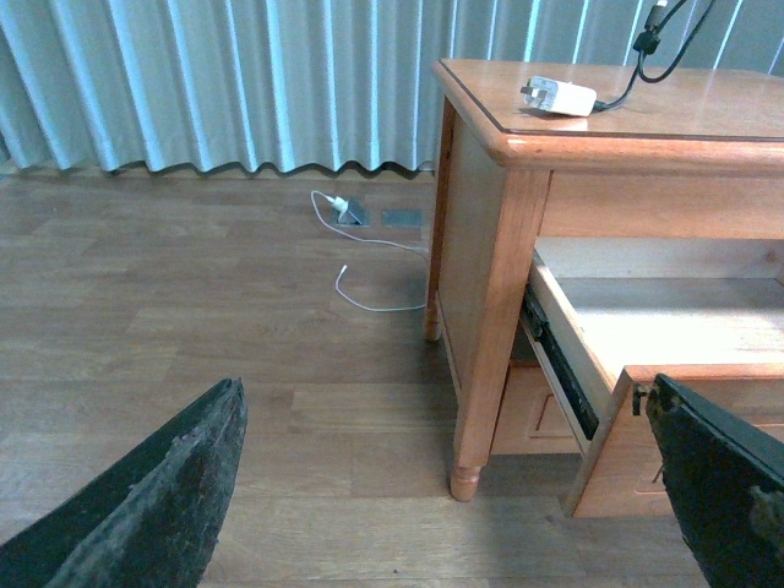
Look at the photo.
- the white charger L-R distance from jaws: Right: 4.7in.
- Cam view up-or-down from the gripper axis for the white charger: Up.
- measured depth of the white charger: 15.5in.
